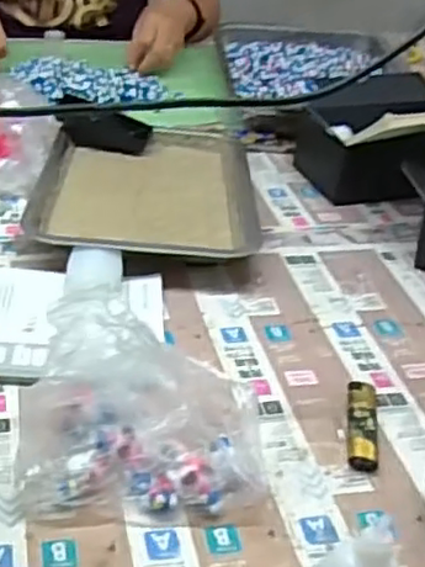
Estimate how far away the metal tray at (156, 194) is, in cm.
78.1
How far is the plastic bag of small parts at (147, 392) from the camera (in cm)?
46.6
